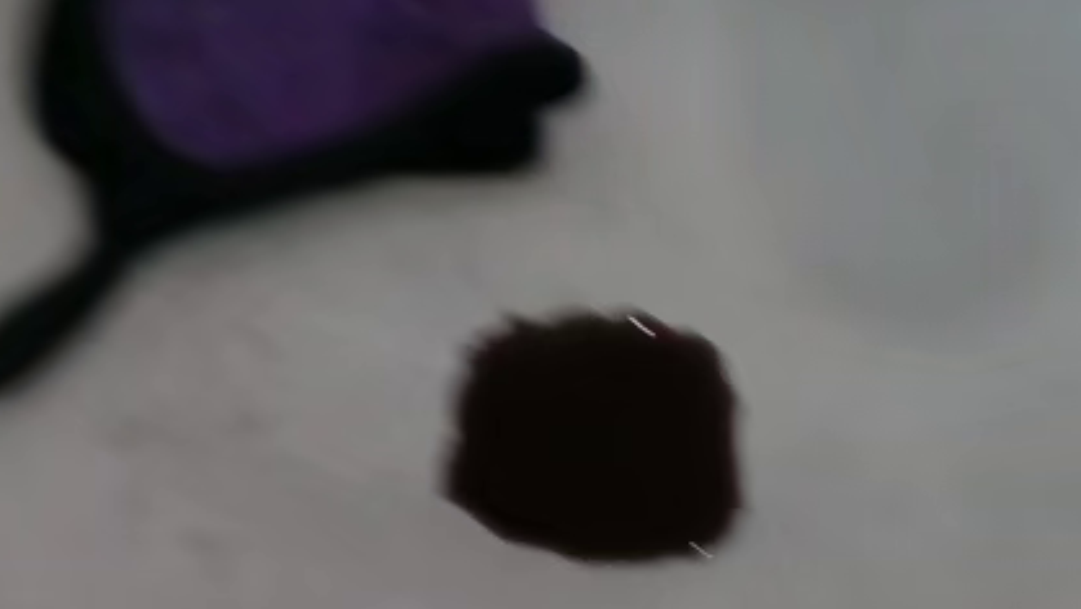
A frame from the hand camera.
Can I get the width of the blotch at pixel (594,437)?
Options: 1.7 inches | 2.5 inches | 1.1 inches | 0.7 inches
2.5 inches
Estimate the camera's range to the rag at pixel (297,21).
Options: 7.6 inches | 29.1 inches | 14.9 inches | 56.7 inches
14.9 inches
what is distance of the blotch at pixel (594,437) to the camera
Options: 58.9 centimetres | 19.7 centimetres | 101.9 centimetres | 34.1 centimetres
34.1 centimetres
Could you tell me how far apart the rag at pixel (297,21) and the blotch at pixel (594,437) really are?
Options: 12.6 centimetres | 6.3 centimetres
12.6 centimetres
